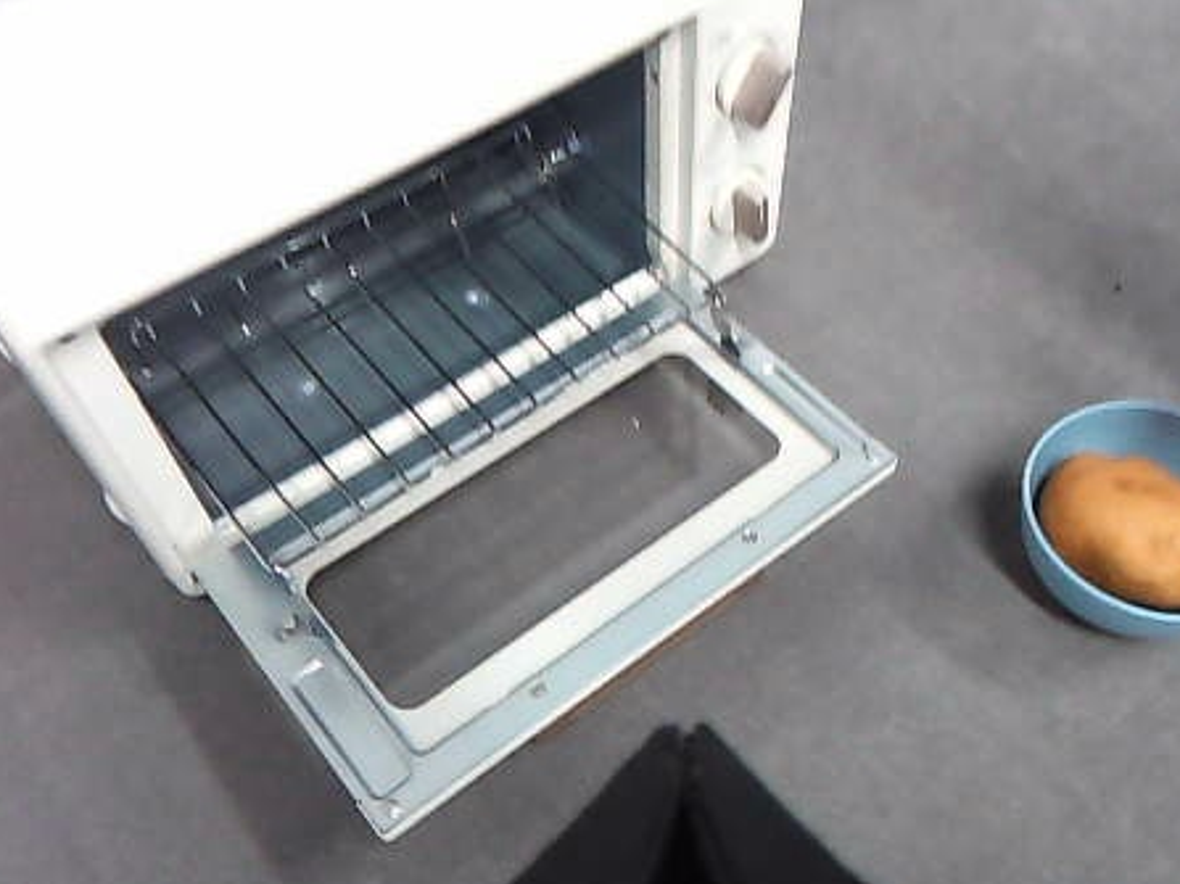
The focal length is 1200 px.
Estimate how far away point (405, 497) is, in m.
0.57
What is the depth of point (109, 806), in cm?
52.3
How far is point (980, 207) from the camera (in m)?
0.73
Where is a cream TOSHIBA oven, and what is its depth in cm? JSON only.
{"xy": [455, 476], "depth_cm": 58.8}
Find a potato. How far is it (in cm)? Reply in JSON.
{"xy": [1123, 521], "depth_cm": 54.7}
